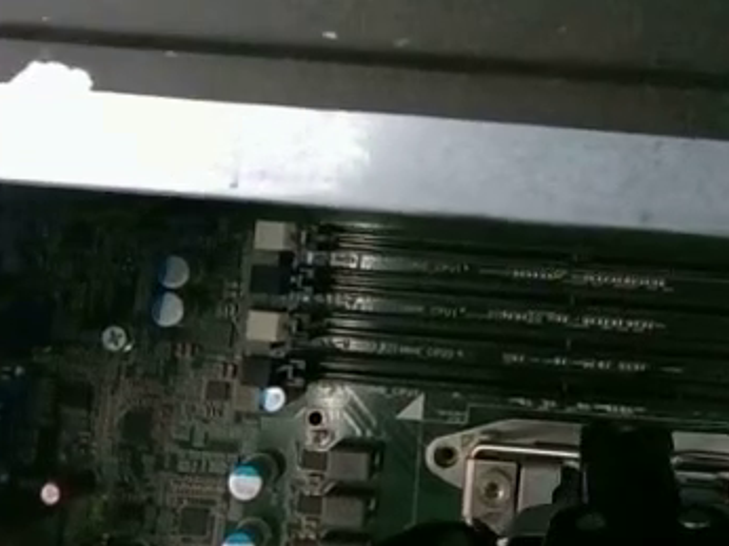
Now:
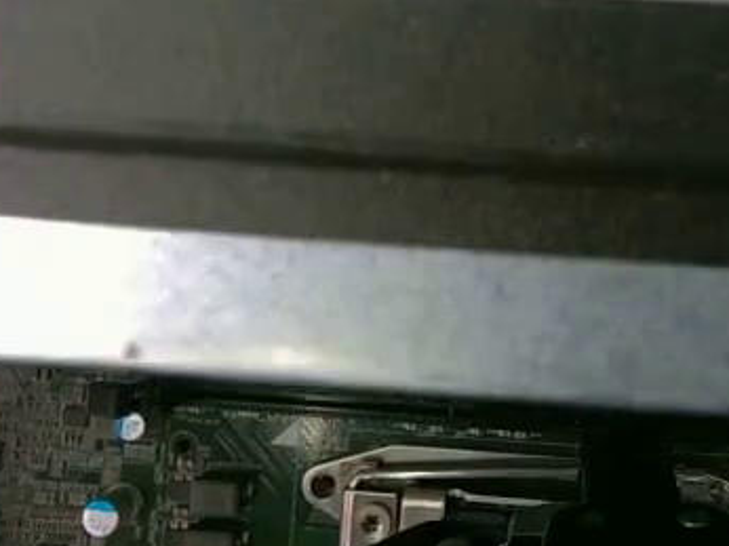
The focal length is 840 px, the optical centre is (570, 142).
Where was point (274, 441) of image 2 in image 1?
[400, 415]
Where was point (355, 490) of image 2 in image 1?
[475, 459]
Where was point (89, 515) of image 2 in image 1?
[235, 480]
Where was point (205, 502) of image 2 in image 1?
[340, 469]
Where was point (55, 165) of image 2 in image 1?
[583, 91]
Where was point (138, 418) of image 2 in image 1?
[278, 391]
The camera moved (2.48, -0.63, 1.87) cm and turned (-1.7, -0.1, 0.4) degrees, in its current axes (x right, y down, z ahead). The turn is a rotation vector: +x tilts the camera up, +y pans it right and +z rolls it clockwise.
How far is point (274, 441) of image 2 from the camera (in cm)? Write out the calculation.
In image 1: (400, 415)
Lens distortion: small
Without the rotation = (400, 415) rotated by (1.7, 0.1, -0.4) degrees = (405, 389)
Shift in x = 405 - 274 = 131 px
Pixels from centre = 405 - 570 = -165 px
Depth = (focal length * move right - pixels from centre * move ahead) / shift = (840 * 2.48 - (-165) * 1.87) / 131 = (2083.2 - (-308.55)) / 131 = 2391.75 / 131 = 18.3 cm
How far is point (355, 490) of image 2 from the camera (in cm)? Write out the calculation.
In image 1: (475, 459)
Lens distortion: small
Without the rotation = (475, 459) rotated by (1.7, 0.1, -0.4) degrees = (480, 431)
Shift in x = 480 - 355 = 125 px
Pixels from centre = 480 - 570 = -90 px
Depth = (focal length * move right - pixels from centre * move ahead) / shift = (840 * 2.48 - (-90) * 1.87) / 125 = (2083.2 - (-168.3)) / 125 = 2251.5 / 125 = 18.0 cm
